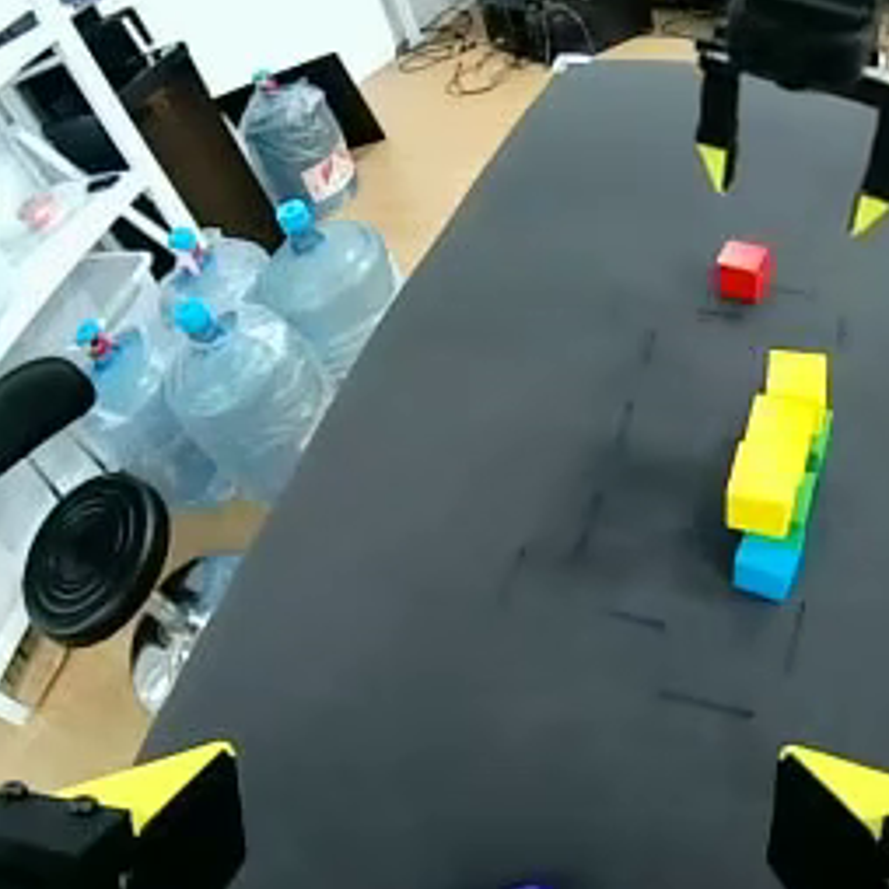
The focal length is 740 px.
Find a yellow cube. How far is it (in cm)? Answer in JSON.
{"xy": [761, 491], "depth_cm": 31.3}
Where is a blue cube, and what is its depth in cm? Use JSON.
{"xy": [768, 561], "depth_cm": 35.5}
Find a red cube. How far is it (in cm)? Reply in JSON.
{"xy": [743, 264], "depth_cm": 47.5}
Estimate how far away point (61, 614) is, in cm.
99.8
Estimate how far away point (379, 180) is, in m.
2.056
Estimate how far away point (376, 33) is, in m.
2.455
